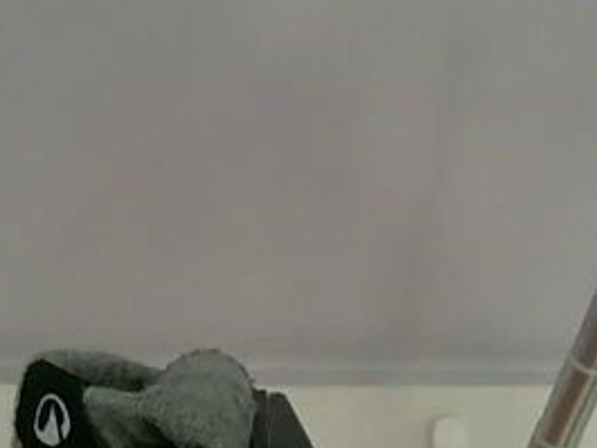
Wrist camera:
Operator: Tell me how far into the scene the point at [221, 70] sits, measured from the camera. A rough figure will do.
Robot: 62 cm
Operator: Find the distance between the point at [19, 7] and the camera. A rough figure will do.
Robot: 59 cm
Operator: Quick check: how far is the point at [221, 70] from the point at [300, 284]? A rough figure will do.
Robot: 21 cm
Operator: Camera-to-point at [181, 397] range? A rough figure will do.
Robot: 12 cm
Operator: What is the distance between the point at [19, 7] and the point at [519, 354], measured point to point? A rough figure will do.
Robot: 52 cm
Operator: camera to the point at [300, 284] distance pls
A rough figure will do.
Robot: 75 cm
